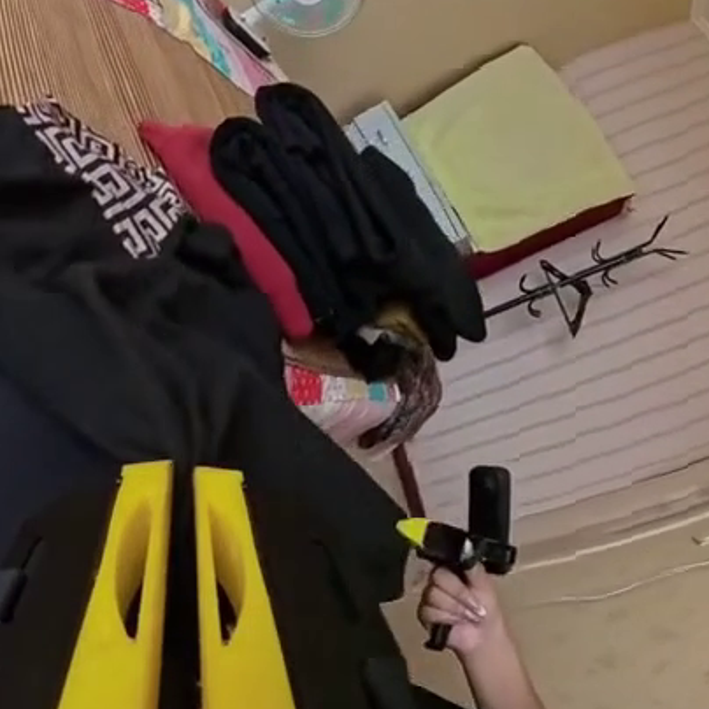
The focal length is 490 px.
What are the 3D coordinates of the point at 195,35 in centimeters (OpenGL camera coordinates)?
(-38.2, 96.8, -130.7)

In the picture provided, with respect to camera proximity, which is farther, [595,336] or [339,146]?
[595,336]

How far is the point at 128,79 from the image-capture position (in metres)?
0.78

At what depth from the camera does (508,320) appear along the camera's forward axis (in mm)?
3015

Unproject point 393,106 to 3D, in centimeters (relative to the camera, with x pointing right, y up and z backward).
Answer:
(32.0, 152.3, -300.5)

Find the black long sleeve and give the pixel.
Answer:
(79, 358)

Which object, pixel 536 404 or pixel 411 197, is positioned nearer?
pixel 411 197

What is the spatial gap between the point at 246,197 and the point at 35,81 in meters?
0.35

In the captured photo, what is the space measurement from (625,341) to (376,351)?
2243mm

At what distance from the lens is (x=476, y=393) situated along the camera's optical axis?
307.9cm

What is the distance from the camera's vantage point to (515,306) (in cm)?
288.2

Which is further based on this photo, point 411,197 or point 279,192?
point 411,197

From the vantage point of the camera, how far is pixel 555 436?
2914 mm

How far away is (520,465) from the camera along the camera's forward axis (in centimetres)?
297.5

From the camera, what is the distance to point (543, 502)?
292.5 centimetres

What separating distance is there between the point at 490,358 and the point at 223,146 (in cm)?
254.2

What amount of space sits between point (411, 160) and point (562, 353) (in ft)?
4.45

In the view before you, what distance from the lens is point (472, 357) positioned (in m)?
3.09
